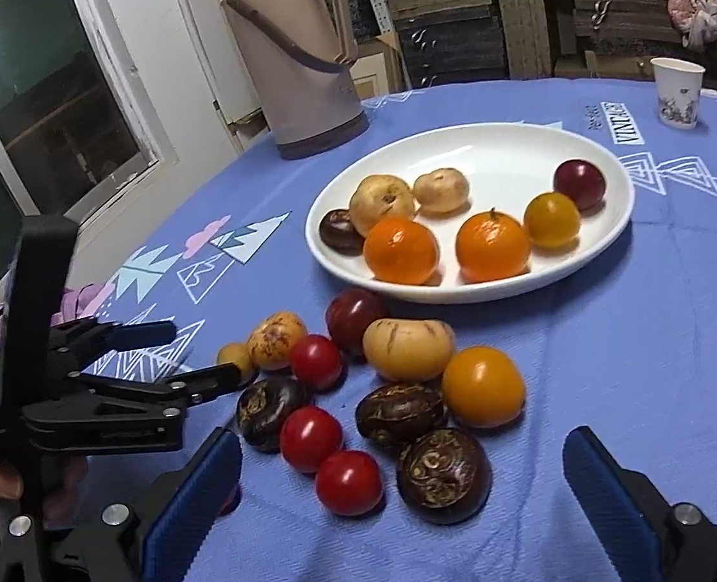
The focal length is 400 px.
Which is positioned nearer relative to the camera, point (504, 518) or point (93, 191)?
point (504, 518)

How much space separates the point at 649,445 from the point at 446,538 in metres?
0.10

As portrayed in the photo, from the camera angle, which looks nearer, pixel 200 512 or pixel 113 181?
pixel 200 512

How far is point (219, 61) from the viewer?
1.44 meters

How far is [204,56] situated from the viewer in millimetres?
1378

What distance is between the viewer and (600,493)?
2.99 inches

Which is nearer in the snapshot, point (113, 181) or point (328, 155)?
point (328, 155)

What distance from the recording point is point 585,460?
0.289 ft

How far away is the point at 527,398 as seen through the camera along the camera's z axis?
0.18 m

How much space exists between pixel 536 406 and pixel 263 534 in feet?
0.50

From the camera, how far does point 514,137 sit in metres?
0.35

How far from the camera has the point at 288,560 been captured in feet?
0.50

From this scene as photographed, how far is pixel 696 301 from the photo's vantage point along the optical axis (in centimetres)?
17.2

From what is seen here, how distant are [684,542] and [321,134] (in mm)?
614

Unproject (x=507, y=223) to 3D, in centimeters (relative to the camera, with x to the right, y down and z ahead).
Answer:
(8.6, -4.1, 21.5)

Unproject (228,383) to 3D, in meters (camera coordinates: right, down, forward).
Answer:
(-0.078, 0.053, 0.222)

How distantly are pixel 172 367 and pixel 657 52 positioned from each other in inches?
60.10
